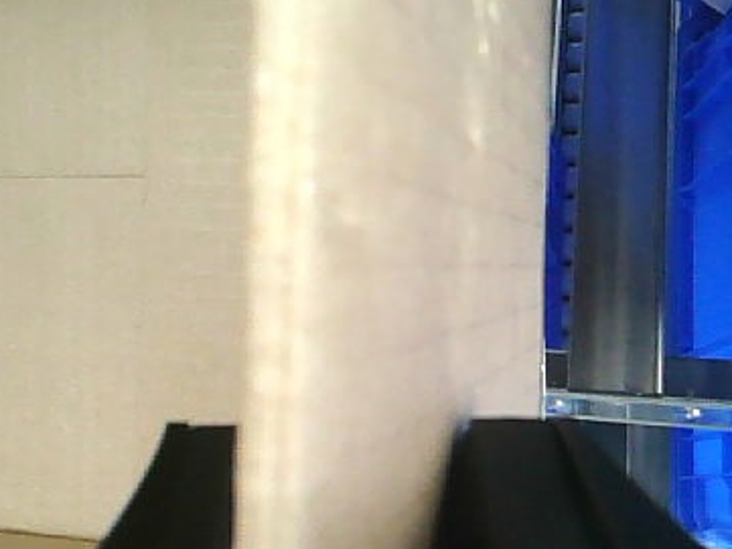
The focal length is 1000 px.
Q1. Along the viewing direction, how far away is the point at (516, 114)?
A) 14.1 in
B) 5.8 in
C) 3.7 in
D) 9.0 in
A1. B)

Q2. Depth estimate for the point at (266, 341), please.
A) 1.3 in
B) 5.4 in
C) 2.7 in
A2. C)

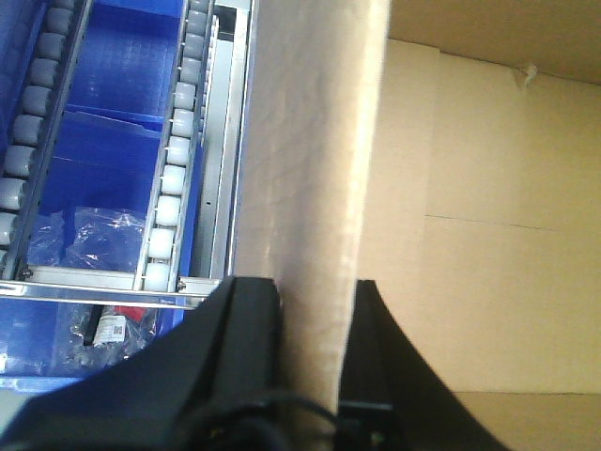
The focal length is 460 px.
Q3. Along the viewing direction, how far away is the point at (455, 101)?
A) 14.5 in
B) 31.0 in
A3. A)

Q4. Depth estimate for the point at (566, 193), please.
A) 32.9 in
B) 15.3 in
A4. B)

